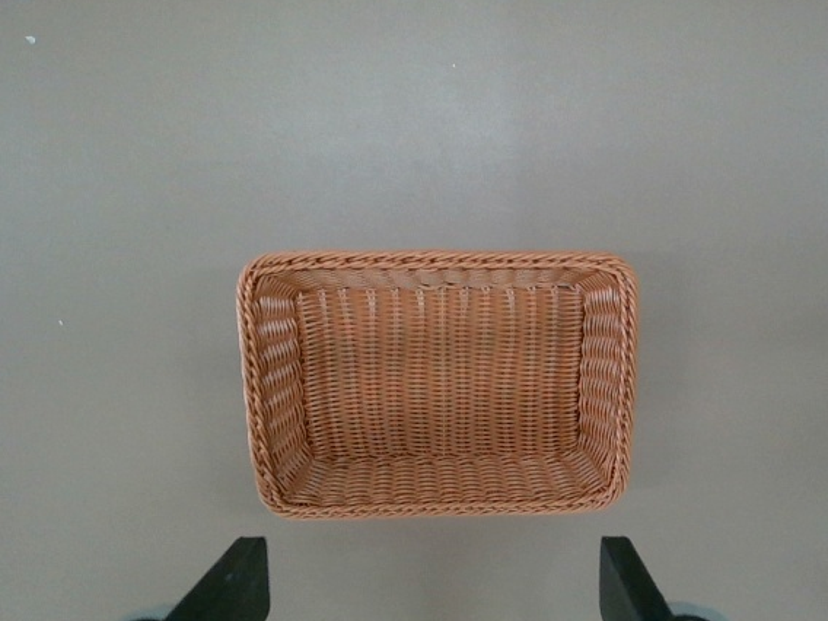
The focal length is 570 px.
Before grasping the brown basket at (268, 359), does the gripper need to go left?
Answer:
yes
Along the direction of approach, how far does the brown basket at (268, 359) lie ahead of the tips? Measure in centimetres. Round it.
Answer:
Along the tool axis, the brown basket at (268, 359) sits beyond the tool tip by 34 centimetres.
